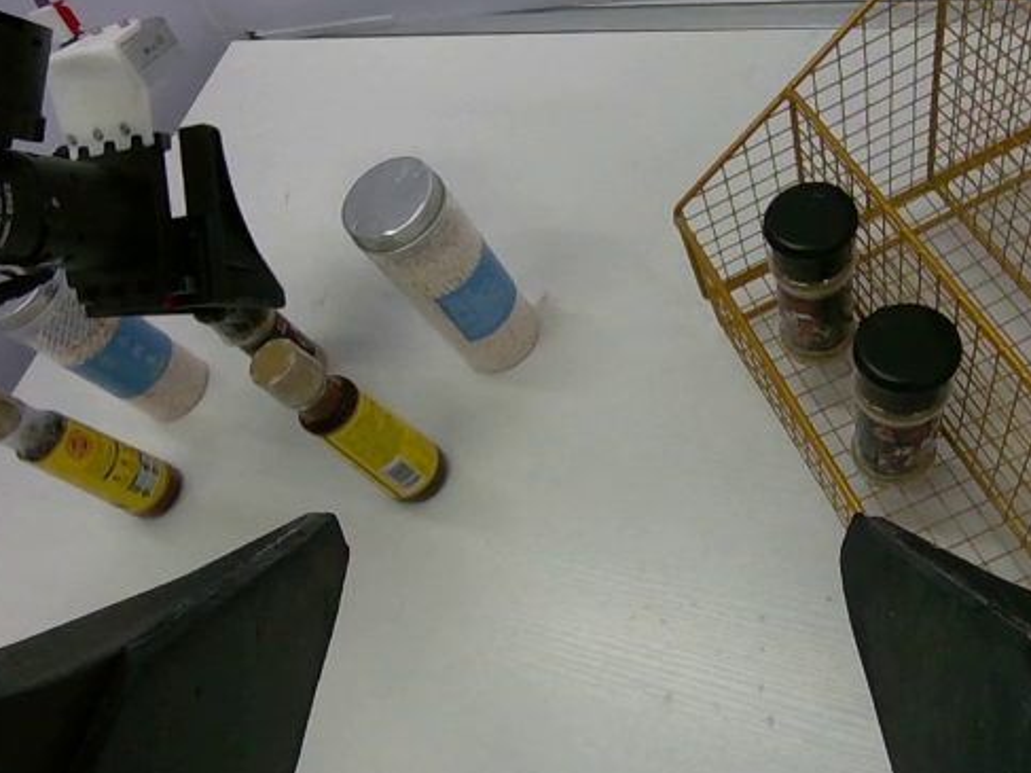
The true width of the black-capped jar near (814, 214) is 0.035 m.
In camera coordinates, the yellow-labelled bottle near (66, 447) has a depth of 0.528 m.
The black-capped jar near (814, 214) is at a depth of 0.365 m.
